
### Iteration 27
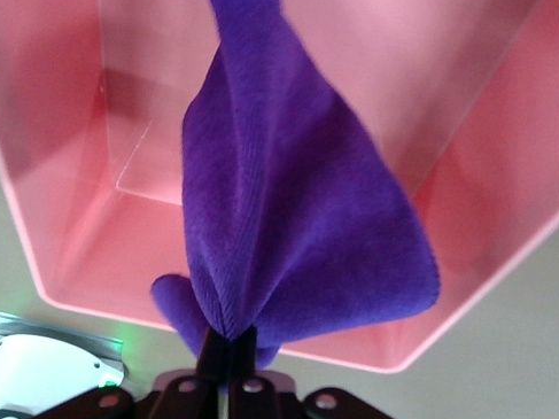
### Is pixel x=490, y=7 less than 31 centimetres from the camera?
Yes.

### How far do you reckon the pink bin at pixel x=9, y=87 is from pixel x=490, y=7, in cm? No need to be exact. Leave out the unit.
23

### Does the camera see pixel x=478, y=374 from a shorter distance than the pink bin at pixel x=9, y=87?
No.

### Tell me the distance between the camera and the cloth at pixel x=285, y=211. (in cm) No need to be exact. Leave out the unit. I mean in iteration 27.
17

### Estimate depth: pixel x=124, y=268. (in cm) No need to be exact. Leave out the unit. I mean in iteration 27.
31


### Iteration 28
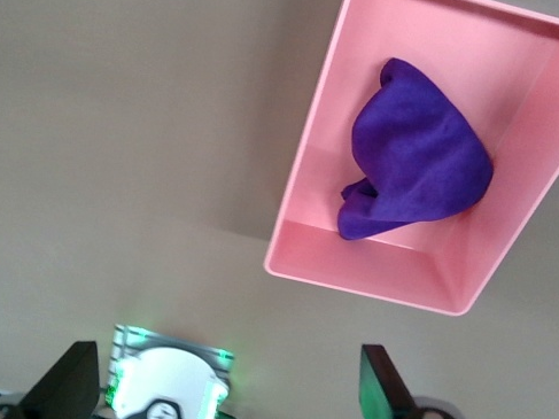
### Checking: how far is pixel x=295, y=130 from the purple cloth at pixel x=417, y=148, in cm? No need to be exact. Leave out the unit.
14

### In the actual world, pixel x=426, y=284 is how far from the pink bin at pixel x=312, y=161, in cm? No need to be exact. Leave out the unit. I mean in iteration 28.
20


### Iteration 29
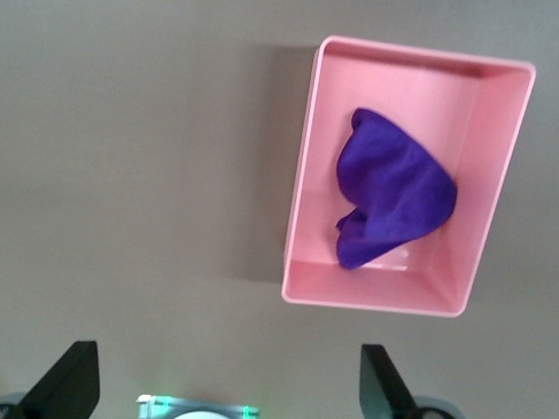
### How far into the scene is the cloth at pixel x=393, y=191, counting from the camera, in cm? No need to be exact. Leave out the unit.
58

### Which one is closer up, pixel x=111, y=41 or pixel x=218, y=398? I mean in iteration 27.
pixel x=218, y=398

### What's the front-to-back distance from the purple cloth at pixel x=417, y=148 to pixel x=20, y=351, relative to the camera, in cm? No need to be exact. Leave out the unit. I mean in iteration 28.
28

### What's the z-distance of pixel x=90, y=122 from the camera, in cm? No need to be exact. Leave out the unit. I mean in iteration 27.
27

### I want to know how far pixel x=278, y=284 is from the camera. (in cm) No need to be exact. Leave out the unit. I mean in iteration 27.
17

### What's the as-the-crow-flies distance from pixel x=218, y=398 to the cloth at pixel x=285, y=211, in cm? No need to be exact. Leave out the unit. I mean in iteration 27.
7

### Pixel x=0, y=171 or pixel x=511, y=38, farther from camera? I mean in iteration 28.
pixel x=0, y=171

